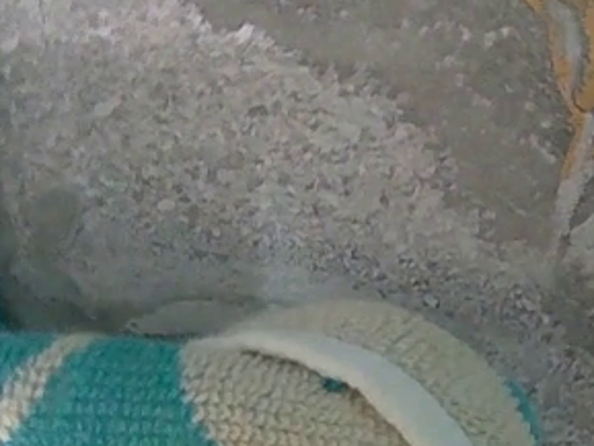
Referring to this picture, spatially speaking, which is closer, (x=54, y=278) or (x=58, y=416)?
(x=58, y=416)

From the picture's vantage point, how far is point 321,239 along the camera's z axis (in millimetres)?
136

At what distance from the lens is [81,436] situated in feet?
0.333

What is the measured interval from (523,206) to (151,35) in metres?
0.071

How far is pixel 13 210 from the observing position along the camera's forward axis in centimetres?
16.1

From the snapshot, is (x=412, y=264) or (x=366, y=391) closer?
(x=366, y=391)

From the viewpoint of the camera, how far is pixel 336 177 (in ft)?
0.439

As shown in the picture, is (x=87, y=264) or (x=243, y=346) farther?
(x=87, y=264)

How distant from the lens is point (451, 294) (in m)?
0.127

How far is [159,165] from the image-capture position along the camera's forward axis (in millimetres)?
147

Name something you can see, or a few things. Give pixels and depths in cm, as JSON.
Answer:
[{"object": "cream hem", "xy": [440, 428], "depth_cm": 8.9}]

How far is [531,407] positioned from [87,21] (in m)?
0.101

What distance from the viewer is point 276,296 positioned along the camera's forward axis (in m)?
0.140

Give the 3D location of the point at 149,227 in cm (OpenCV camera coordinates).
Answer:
(-2.5, 0.1, 14.9)

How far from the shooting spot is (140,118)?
14.8 centimetres

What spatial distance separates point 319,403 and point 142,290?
0.064 m

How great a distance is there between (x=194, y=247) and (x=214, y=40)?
0.117 feet

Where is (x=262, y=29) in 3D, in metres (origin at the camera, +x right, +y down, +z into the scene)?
(-0.005, -0.032, 0.137)
